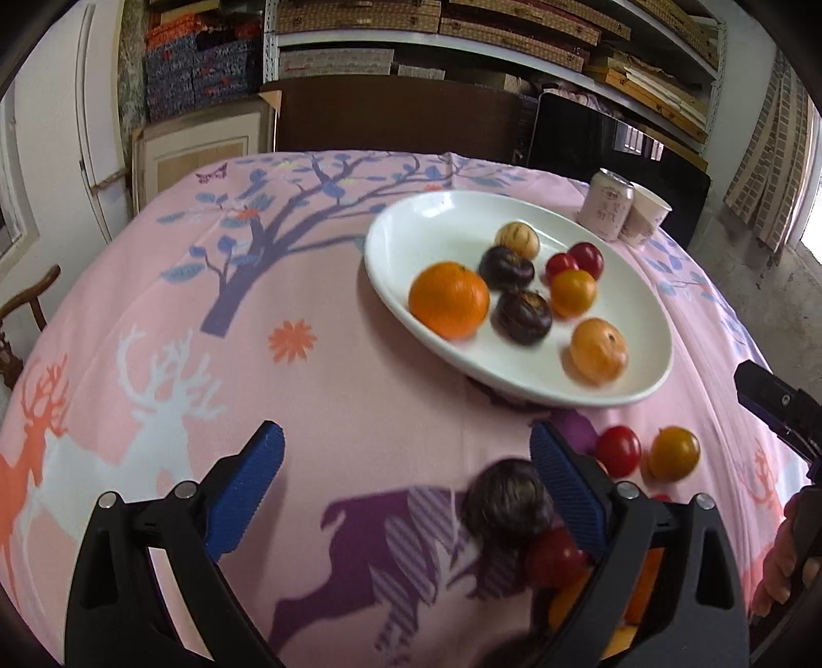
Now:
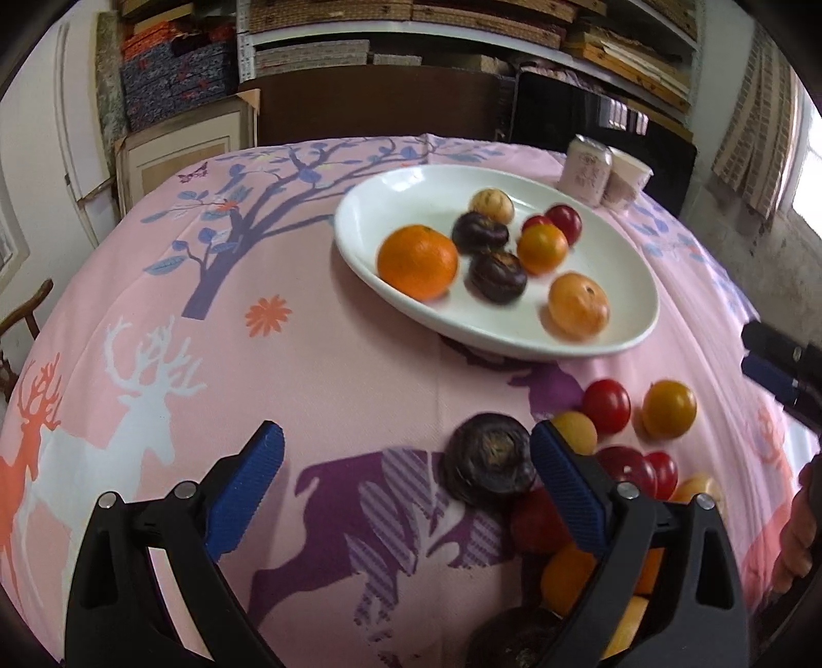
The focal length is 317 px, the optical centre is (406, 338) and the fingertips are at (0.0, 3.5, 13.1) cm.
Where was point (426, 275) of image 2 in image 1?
[460, 316]
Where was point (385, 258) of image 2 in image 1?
[418, 295]
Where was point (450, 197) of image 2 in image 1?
[478, 227]
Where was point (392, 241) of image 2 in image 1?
[427, 278]
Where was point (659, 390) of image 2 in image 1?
[666, 436]
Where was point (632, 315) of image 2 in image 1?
[647, 361]
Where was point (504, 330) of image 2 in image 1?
[529, 375]
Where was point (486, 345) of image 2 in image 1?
[511, 390]
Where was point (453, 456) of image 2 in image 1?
[479, 499]
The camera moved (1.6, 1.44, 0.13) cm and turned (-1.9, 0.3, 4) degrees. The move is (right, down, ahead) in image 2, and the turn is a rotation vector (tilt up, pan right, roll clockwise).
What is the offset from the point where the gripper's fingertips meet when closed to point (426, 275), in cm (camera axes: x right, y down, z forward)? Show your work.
Same point in image 1: (460, 316)
Lens distortion: small
Corrected for the turn = (460, 316) rotated by (1.9, -0.3, -4) degrees = (456, 302)
Parallax in x = 456 - 426 = 30 px
Pixels from centre = 456 - 406 = 50 px
Depth = (focal length * move right - pixels from centre * move ahead) / parallax = (317 * 1.6 - 50 * 0.13) / 30 = (507.2 - 6.5) / 30 = 500.7 / 30 = 16.7 cm
Right of the camera = (x - centre x) * depth / focal length = (426 - 406) * 16.7 / 317 = 1.1 cm
Down from the camera = (y - centre y) * depth / focal length = (275 - 338) * 16.7 / 317 = -3.3 cm
Offset = (right, down, depth) - fingertips = (1.1, -3.3, 16.7) - (0.0, 3.5, 13.1) = (1.1, -6.8, 3.6) cm
Would the fingertips close on that exact spot? no
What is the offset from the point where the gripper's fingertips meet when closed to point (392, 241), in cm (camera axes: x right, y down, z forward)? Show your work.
Same point in image 1: (427, 278)
Lens distortion: small
Corrected for the turn = (427, 278) rotated by (1.9, -0.3, -4) degrees = (421, 266)
Parallax in x = 421 - 392 = 29 px
Pixels from centre = 421 - 406 = 15 px
Depth = (focal length * move right - pixels from centre * move ahead) / parallax = (317 * 1.6 - 15 * 0.13) / 29 = (507.2 - 1.95) / 29 = 505.25 / 29 = 17.4 cm
Right of the camera ~ -0.8 cm
Down from the camera ~ -5.5 cm
Offset = (right, down, depth) - fingertips = (-0.8, -5.5, 17.4) - (0.0, 3.5, 13.1) = (-0.8, -9.0, 4.3) cm
Would the fingertips close on that exact spot? no
